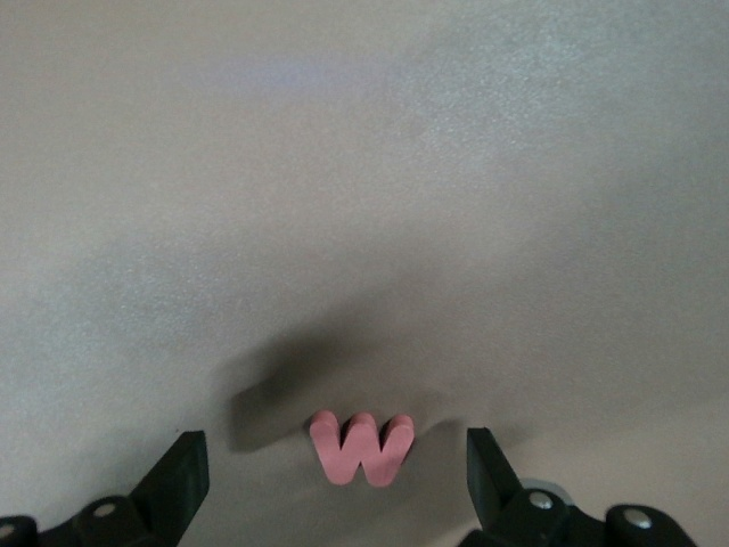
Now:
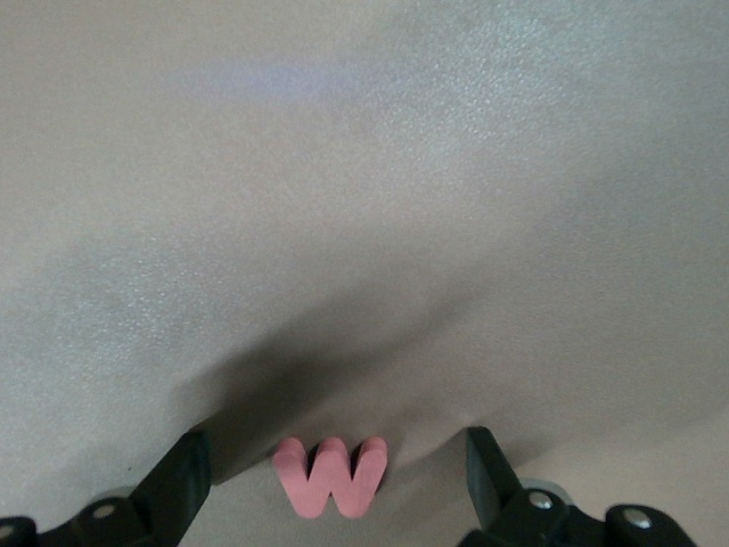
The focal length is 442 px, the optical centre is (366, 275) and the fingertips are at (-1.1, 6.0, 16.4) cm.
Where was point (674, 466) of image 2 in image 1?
[673, 459]
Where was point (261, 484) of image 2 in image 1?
[296, 452]
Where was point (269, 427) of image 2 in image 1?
[298, 404]
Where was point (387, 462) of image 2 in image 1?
[414, 437]
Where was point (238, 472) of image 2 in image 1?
[273, 440]
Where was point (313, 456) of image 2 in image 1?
[346, 428]
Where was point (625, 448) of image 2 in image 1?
[628, 439]
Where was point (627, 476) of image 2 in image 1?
[627, 466]
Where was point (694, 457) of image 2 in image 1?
[692, 451]
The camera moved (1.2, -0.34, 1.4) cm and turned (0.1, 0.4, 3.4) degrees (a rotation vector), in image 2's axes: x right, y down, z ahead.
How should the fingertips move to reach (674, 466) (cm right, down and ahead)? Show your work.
In image 1: (673, 459)
Lens distortion: small
Corrected for the turn = (673, 459) rotated by (-0.1, -0.4, -3.4) degrees = (679, 441)
Shift in y = 441 − 466 = -25 px
Pixels from centre = 441 − 275 = 166 px
Depth = (focal length × move down − pixels from centre × move ahead) ÷ shift = (442 × (-0.34) − 166 × 1.4) ÷ (-25) = (-150.28 − 232.4) ÷ (-25) = -382.68 ÷ (-25) = 15.3 cm
Right of the camera ≈ 10.8 cm
Down from the camera ≈ 6.7 cm
Offset = (right, down, depth) − fingertips = (10.8, 6.7, 15.3) − (-1.1, 6.0, 16.4) = (11.9, 0.7, -1.1) cm
Between the fingers? no
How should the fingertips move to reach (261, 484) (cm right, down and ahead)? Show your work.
In image 1: (296, 452)
Lens distortion: small
Corrected for the turn = (296, 452) rotated by (-0.1, -0.4, -3.4) degrees = (303, 457)
Shift in x = 303 − 261 = 42 px
Pixels from centre = 303 − 366 = -63 px
Depth = (focal length × move right − pixels from centre × move ahead) ÷ shift = (442 × 1.2 − (-63) × 1.4) ÷ 42 = (530.4 − (-88.2)) ÷ 42 = 618.6 ÷ 42 = 14.7 cm
Right of the camera = (x − centre x) × depth ÷ focal length = (261 − 366) × 14.7 ÷ 442 = -3.5 cm
Down from the camera = (y − centre y) × depth ÷ focal length = (484 − 275) × 14.7 ÷ 442 = 7.0 cm
Offset = (right, down, depth) − fingertips = (-3.5, 7.0, 14.7) − (-1.1, 6.0, 16.4) = (-2.4, 1.0, -1.7) cm
Between the fingers? maybe
